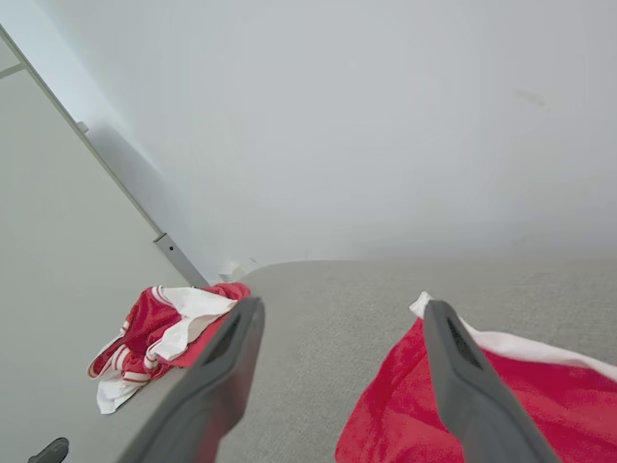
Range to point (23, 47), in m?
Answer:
About 1.194 m.
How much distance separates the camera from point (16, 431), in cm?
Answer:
About 93.1 cm.
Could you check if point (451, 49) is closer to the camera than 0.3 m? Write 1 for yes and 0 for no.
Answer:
0
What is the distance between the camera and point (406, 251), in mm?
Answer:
About 800 mm.
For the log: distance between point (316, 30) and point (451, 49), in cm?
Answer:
About 21.2 cm.
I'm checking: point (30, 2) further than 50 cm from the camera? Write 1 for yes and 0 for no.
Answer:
1
